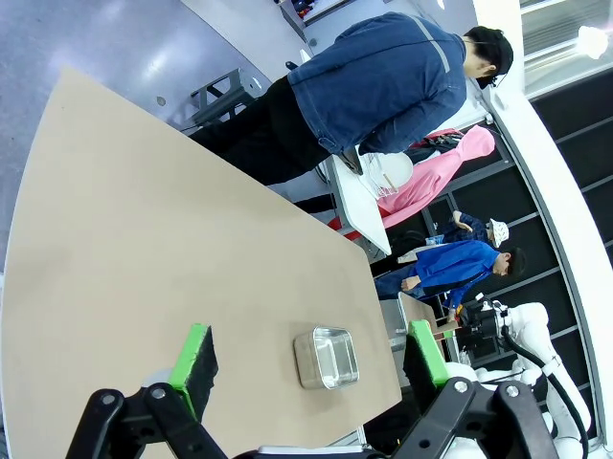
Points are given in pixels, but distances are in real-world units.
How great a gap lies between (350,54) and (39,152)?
0.917 m

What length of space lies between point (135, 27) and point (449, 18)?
3.256 meters

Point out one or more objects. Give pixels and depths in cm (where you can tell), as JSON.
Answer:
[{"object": "table", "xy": [145, 240], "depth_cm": 44.1}, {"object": "steel pan", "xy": [326, 357]}]

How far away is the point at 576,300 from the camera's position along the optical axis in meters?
3.000

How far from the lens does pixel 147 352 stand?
0.377m

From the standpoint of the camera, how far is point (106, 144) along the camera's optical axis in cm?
42.7

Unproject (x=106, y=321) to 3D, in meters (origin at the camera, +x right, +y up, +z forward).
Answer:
(-0.227, -0.099, 0.343)

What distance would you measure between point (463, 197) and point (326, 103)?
156.11 inches

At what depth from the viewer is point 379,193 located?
1.927 metres

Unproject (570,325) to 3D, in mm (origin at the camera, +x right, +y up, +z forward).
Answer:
(3045, -1048, 3084)

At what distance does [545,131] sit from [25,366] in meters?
4.975

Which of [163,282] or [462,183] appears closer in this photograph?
[163,282]

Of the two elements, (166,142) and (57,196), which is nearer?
(57,196)

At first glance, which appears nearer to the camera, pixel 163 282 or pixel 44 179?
pixel 44 179

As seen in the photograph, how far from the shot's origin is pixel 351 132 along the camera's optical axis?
3.552 ft

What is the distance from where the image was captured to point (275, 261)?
72.5 centimetres

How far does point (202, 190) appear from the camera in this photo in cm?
59.2

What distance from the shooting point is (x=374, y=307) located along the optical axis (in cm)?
118.7
